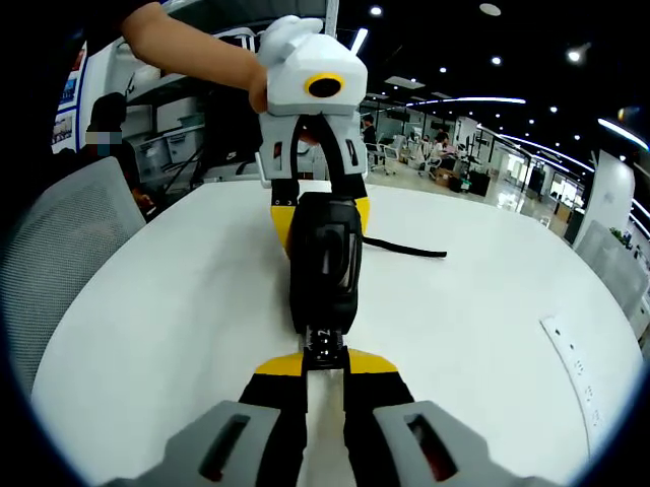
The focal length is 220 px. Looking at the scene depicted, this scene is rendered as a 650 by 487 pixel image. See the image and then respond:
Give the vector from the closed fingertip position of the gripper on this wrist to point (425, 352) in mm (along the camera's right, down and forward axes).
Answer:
(69, 16, 14)

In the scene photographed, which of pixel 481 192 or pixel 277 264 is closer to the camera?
pixel 277 264

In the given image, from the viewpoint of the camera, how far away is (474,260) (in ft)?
0.838

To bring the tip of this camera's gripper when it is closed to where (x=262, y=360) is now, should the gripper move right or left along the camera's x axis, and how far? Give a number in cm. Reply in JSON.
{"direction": "left", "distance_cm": 4.9}

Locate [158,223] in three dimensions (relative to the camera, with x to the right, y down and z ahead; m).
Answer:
(-0.290, -0.047, 0.280)

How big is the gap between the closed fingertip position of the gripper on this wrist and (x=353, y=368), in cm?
4.1

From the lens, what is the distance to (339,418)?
0.323 feet

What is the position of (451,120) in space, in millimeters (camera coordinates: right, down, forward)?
(3321, -3569, 4348)

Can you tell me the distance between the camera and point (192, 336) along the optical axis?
132 mm

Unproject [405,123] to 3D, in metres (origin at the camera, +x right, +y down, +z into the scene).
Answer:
(2.052, -3.443, 4.777)

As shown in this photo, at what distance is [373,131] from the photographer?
413.9 centimetres

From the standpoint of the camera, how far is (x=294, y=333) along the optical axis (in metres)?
0.151

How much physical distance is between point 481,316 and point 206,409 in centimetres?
24.4

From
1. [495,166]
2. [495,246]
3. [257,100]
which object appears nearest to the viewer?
[257,100]

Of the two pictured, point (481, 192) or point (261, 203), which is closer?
point (261, 203)

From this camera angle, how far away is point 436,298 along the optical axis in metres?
0.189

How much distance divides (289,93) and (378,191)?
0.376 m

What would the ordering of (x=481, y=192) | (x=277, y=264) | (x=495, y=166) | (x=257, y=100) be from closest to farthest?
(x=257, y=100) → (x=277, y=264) → (x=481, y=192) → (x=495, y=166)

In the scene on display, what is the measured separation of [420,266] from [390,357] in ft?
0.428

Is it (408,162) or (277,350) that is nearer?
(277,350)

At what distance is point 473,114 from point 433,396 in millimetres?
6593

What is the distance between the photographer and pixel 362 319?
16.7 cm

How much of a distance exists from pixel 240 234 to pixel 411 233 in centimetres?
24.1

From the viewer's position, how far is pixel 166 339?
0.405 feet

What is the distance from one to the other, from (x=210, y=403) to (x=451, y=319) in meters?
0.203

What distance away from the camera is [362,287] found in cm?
19.9

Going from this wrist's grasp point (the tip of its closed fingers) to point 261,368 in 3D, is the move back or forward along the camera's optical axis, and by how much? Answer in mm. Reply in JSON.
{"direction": "back", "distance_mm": 44}
